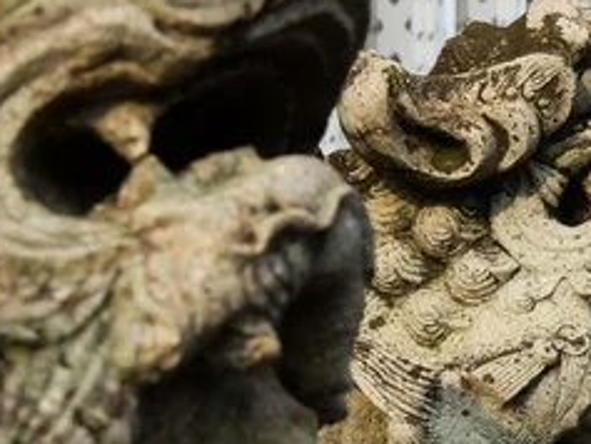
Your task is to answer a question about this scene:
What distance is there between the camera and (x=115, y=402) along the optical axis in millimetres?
1429

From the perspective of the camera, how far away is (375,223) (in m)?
3.04

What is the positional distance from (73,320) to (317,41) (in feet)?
1.20

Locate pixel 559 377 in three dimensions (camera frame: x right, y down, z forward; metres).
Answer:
(0.37, 0.22, 2.93)

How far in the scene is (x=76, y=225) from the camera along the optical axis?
1495 mm

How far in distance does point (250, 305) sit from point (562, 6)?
1827 mm

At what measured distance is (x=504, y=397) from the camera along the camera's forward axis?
290cm

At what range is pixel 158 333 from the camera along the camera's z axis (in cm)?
144

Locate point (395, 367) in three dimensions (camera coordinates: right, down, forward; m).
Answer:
(0.14, 0.20, 2.91)

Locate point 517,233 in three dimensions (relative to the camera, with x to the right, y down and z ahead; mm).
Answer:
(325, 16, 3057)

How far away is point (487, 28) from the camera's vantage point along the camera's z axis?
325 centimetres

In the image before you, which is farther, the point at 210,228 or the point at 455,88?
the point at 455,88

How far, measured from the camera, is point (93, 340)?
144 cm

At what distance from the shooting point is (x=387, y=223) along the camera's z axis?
3.07 metres

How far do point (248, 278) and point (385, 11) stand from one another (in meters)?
9.08

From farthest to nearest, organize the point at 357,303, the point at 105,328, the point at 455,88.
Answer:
the point at 455,88
the point at 357,303
the point at 105,328

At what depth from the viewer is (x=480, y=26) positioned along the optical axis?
326 centimetres

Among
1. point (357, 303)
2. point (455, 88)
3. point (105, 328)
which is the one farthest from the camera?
point (455, 88)

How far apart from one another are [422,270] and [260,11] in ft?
4.97

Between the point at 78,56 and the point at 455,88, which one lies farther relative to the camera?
the point at 455,88

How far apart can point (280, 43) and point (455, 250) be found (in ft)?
4.77

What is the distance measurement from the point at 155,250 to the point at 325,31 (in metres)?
0.29
